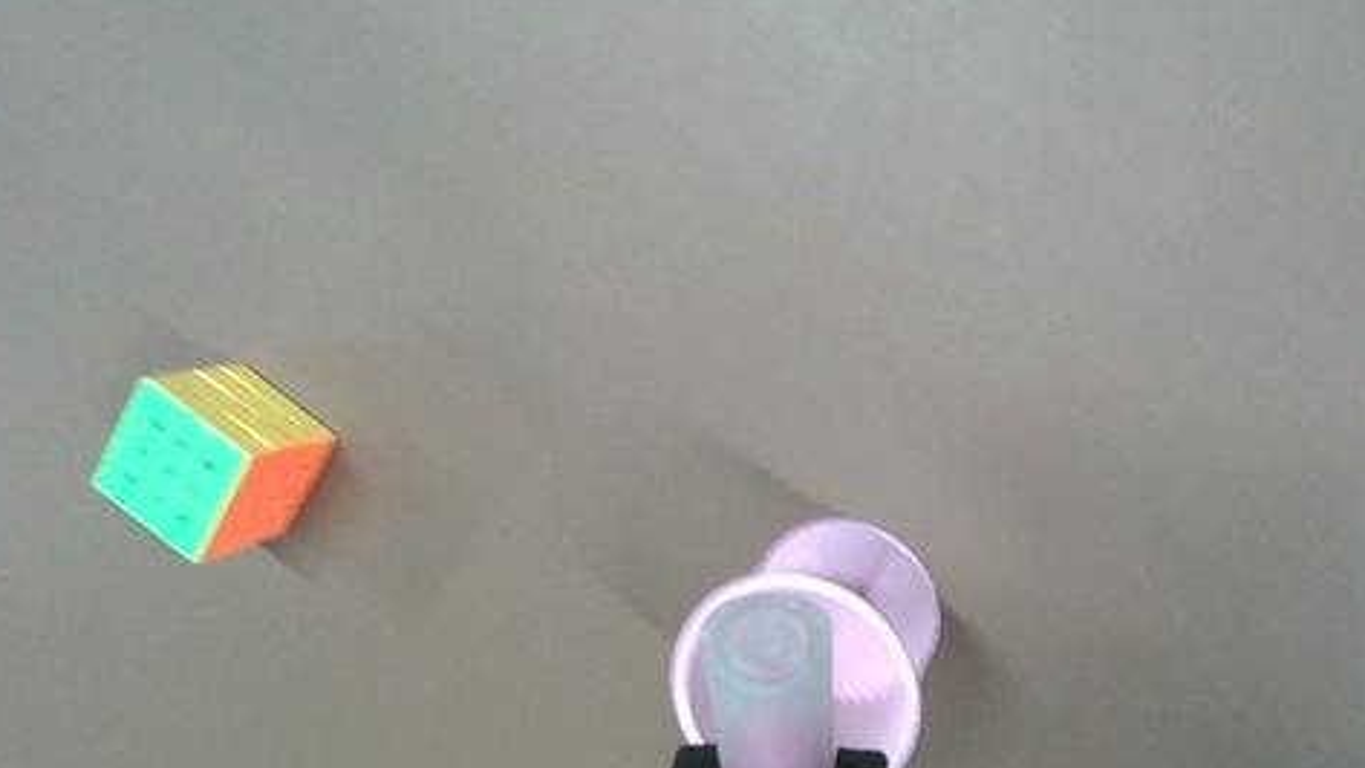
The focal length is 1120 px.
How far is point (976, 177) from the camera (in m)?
0.449
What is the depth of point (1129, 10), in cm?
42.7
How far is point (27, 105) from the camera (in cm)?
52.7
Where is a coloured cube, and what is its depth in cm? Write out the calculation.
Position in the image: (214, 457)
Edge pixels: (133, 397), (292, 521)
Apparent size = sqrt((292 - 133)^2 + (521 - 397)^2) = 202 px
Physical size: about 8.7 cm
Distance from the camera = focal length * physical size / apparent size = 1120 * 8.7 / 202 = 48.2 cm
